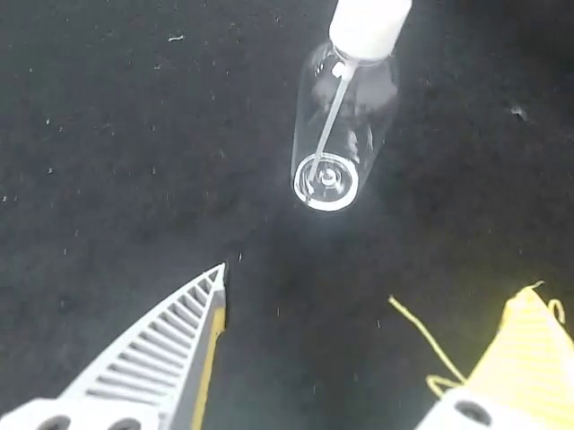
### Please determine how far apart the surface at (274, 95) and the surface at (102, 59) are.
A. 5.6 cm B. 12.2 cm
B

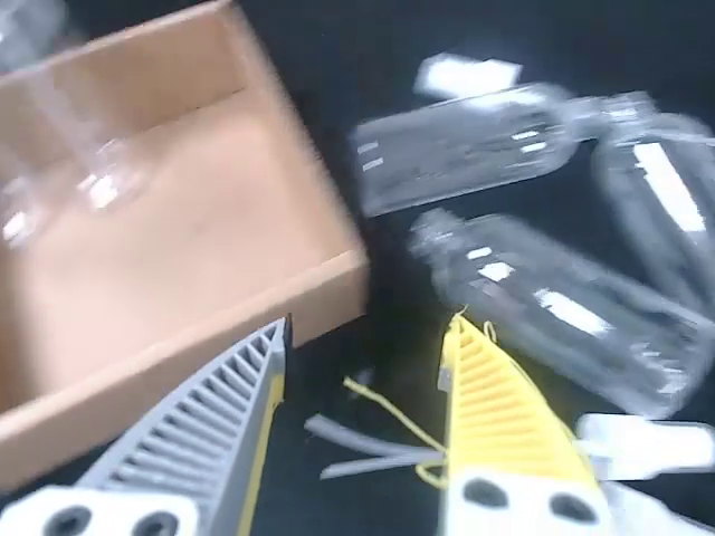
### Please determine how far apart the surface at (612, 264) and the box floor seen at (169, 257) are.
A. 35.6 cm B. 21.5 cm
B

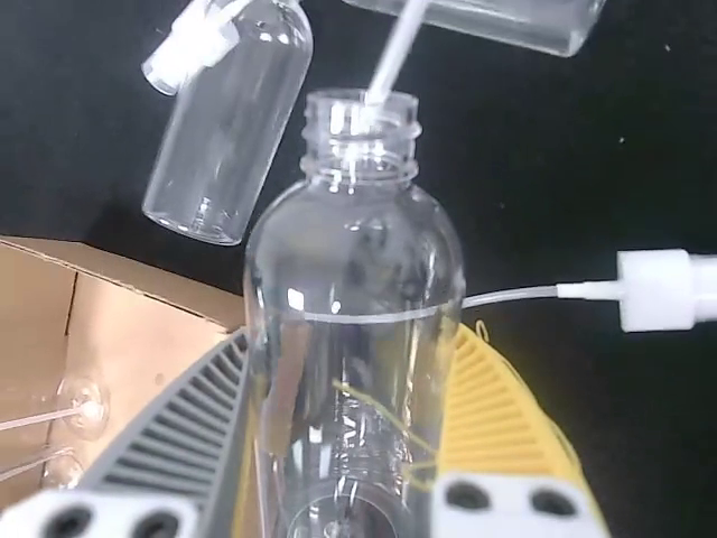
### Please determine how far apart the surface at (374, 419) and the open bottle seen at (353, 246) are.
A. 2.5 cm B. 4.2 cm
B

